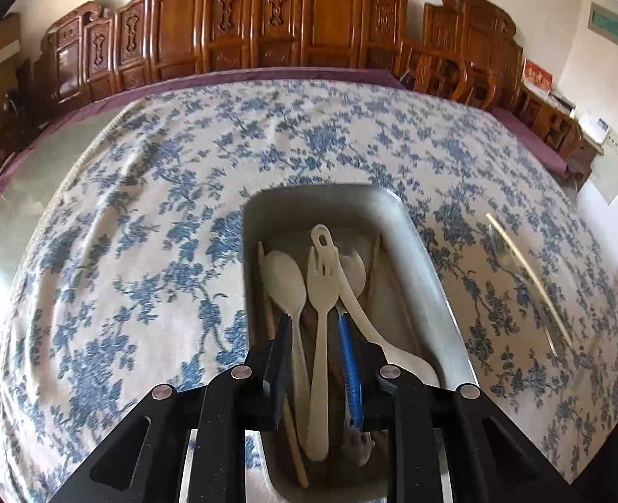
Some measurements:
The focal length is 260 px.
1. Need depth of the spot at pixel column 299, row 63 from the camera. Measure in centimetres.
96.2 centimetres
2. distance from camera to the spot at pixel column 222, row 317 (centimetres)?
18.8 centimetres
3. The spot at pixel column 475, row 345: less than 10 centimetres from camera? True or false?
false
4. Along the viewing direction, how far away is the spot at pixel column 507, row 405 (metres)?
0.147 metres
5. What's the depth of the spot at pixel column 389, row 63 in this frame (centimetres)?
97.4 centimetres
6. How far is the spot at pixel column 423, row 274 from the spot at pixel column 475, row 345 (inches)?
3.5 inches
